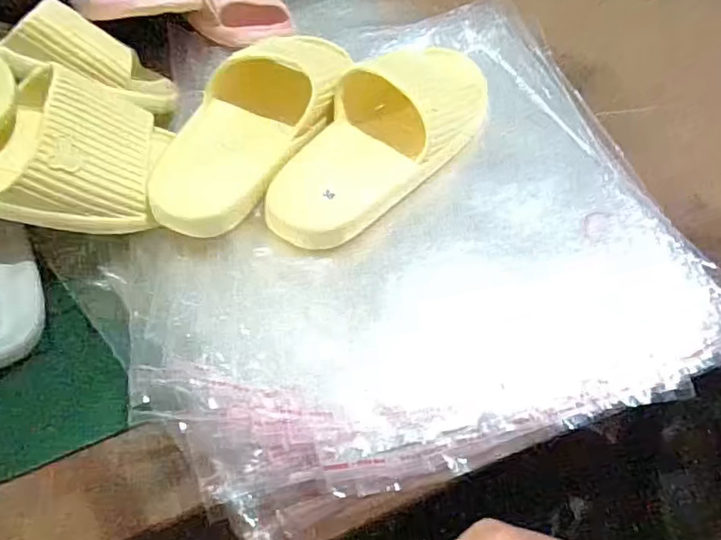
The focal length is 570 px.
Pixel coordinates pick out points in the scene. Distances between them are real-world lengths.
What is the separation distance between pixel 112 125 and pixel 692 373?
0.432 m

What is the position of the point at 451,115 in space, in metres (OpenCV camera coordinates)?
(0.074, -0.126, 0.461)

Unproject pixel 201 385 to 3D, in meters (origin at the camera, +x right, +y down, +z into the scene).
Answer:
(-0.099, 0.072, 0.352)

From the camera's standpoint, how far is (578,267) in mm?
417

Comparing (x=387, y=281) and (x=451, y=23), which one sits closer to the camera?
(x=387, y=281)

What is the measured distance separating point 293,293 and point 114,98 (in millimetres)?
201

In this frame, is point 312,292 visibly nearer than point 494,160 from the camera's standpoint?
Yes

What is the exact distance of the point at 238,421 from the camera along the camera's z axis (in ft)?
1.135

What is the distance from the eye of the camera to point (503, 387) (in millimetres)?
365

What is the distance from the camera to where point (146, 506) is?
0.357 metres

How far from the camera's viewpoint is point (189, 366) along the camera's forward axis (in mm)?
360

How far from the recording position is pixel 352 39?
0.577m

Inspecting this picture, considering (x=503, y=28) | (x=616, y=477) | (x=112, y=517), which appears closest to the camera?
(x=112, y=517)

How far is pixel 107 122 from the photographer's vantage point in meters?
0.410

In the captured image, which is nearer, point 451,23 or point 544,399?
point 544,399

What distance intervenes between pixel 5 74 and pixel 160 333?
0.714ft

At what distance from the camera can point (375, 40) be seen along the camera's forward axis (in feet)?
1.870

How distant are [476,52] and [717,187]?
245mm

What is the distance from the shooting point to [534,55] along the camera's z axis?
20.34 inches

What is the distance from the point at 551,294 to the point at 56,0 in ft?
1.440

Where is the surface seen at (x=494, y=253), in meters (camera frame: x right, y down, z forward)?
(0.101, -0.013, 0.425)

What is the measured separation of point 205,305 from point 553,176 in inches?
11.29

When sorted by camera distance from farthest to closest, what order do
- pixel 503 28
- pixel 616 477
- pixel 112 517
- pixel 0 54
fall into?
1. pixel 503 28
2. pixel 616 477
3. pixel 0 54
4. pixel 112 517
